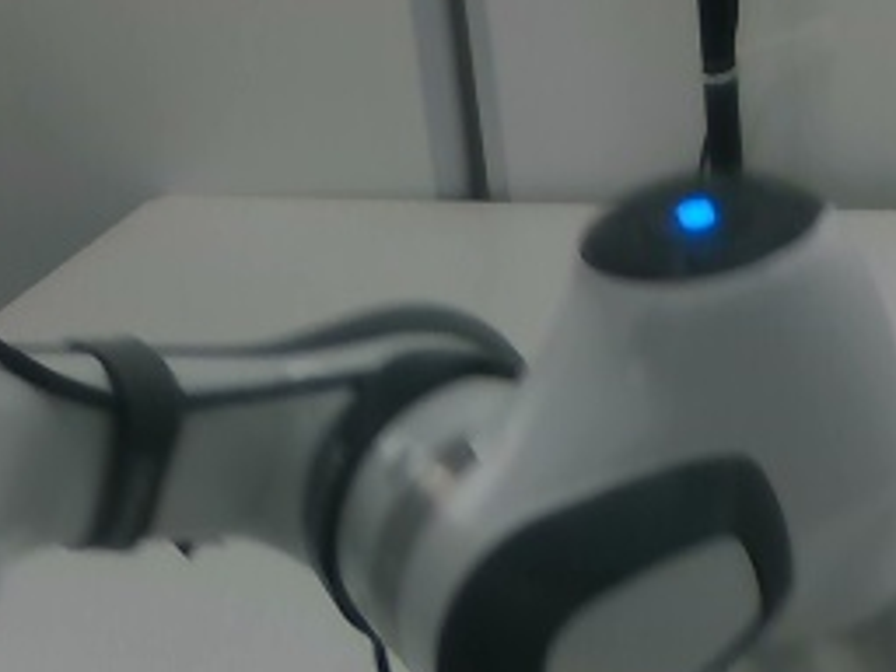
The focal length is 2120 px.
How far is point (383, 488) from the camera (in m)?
0.644
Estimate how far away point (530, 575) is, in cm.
59.6
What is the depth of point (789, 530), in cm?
62.7
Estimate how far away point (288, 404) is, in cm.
68.1
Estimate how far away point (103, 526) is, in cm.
66.4
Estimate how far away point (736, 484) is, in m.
0.605
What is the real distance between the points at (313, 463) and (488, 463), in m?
0.082
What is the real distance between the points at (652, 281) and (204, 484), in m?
0.160
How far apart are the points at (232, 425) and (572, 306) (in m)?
0.118
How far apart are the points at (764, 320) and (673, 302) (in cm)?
2.6
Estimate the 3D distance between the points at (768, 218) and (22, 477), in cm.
22.6
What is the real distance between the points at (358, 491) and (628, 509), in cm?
9.3
